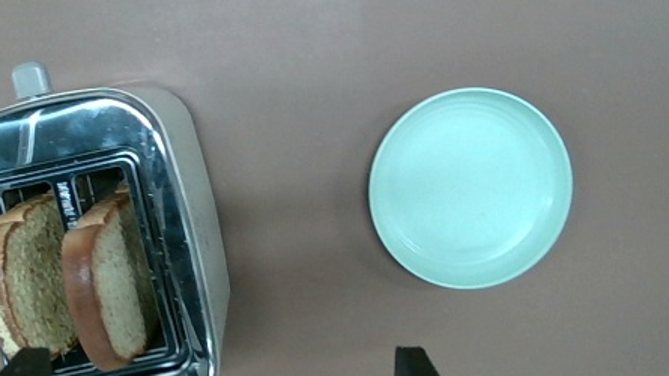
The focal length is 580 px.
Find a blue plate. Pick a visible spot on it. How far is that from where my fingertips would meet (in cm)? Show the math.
Where the fingertips would meet: pixel (225, 359), depth ~ 16.4 cm
Blue plate: pixel (472, 184), depth ~ 58.0 cm
Ahead = object depth - fingertip depth = 58.0 - 16.4 = 41.6 cm
Right of the fingertips ~ 22.1 cm
Down from the fingertips ~ -1.7 cm
Distance = sqrt(ahead**2 + right**2 + down**2) = sqrt(41.6**2 + 22.1**2 + (-1.7)**2) = 47.1 cm
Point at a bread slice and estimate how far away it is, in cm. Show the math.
Location: (108, 282)
Opposite edges: (89, 211), (129, 362)
Apparent span = sqrt((129 - 89)**2 + (362 - 211)**2) = 156 px
True span ~ 10.4 cm
Depth = focal length * true span / apparent span = 580 * 10.4 / 156 = 38.7 cm
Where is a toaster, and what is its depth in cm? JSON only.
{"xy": [74, 146], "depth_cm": 39.5}
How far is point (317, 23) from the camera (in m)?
0.569
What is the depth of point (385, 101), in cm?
57.7
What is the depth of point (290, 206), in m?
0.588
